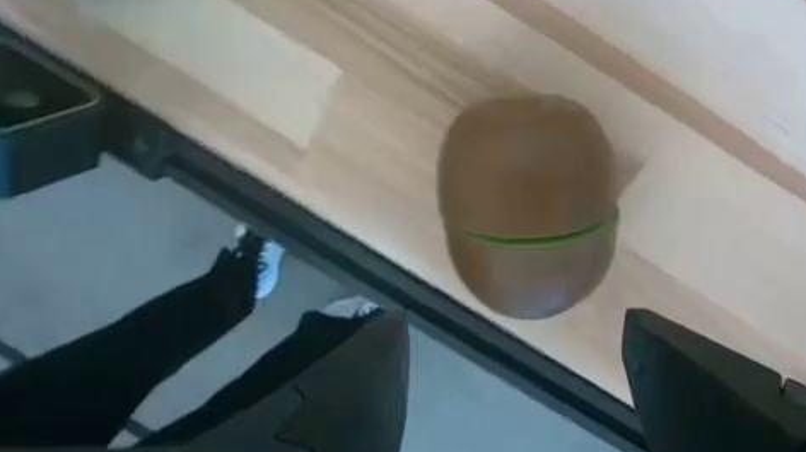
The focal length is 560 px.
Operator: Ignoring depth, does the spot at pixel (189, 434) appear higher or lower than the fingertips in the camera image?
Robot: Lower.
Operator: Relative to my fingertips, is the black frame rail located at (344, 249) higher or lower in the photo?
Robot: Higher.
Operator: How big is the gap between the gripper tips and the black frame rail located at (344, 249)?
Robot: 11.9 cm.
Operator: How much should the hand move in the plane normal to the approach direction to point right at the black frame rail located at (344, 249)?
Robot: 5.7 cm left / 2.4 cm down.
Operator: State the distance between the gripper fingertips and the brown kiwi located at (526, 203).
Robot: 4.4 cm.
